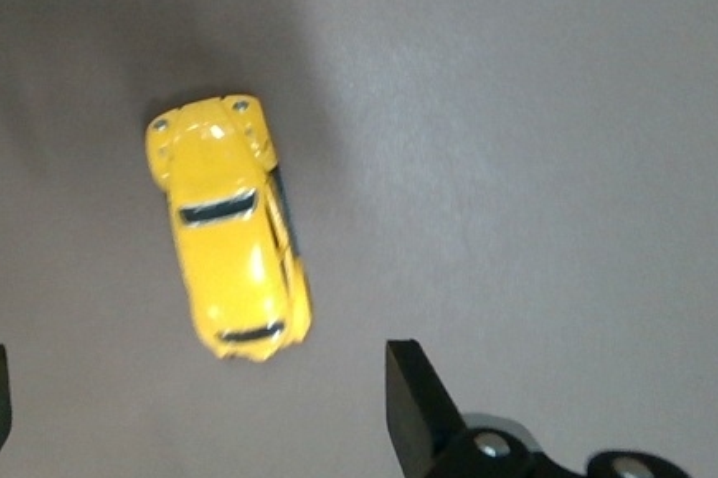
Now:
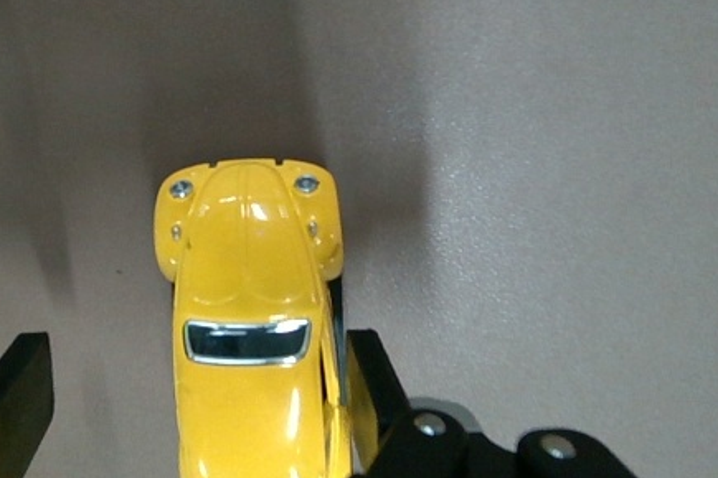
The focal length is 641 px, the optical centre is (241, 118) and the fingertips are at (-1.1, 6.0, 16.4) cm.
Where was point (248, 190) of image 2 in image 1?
[204, 118]
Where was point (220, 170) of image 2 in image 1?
[185, 110]
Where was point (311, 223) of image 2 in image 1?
[247, 129]
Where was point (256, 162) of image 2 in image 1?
[208, 100]
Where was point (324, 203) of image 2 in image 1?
[253, 115]
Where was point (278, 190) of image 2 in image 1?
[223, 114]
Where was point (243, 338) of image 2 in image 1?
[216, 209]
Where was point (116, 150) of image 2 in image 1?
[113, 113]
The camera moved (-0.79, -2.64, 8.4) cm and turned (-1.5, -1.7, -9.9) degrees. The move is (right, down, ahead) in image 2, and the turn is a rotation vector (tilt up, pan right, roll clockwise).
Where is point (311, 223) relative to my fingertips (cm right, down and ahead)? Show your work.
Same point in image 1: (247, 129)
Lens distortion: small
Corrected for the turn = (247, 129) rotated by (1.5, 1.7, 9.9) degrees = (265, 115)
Disparity in y = 115 - 223 = -108 px
Pixels from centre = 115 - 118 = -3 px
Depth = (focal length · move down - pixels from centre · move ahead) / disparity = (641 · (-2.64) - (-3) · 8.4) / (-108) = (-1692.24 - (-25.2)) / (-108) = -1667.04 / (-108) = 15.4 cm
Right of the camera = (x - centre x) · depth / focal length = (311 - 241) · 15.4 / 641 = 1.7 cm
Down from the camera = (y - centre y) · depth / focal length = (223 - 118) · 15.4 / 641 = 2.5 cm
From the fingertips = (right, down, depth) - fingertips = (1.7, 2.5, 15.4) - (-1.1, 6.0, 16.4) = (2.8, -3.5, -1.0) cm
If I closed now, would that point be between the fingertips? no
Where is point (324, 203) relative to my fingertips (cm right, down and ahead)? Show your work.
Same point in image 1: (253, 115)
Lens distortion: small
Corrected for the turn = (253, 115) rotated by (1.5, 1.7, 9.9) degrees = (274, 102)
Disparity in y = 102 - 203 = -101 px
Pixels from centre = 102 - 118 = -16 px
Depth = (focal length · move down - pixels from centre · move ahead) / disparity = (641 · (-2.64) - (-16) · 8.4) / (-101) = (-1692.24 - (-134.4)) / (-101) = -1557.84 / (-101) = 15.4 cm
Right of the camera = (x - centre x) · depth / focal length = (324 - 241) · 15.4 / 641 = 2.0 cm
Down from the camera = (y - centre y) · depth / focal length = (203 - 118) · 15.4 / 641 = 2.0 cm
From the fingertips = (right, down, depth) - fingertips = (2.0, 2.0, 15.4) - (-1.1, 6.0, 16.4) = (3.1, -4.0, -1.0) cm
If I closed now, would that point be between the fingertips? no
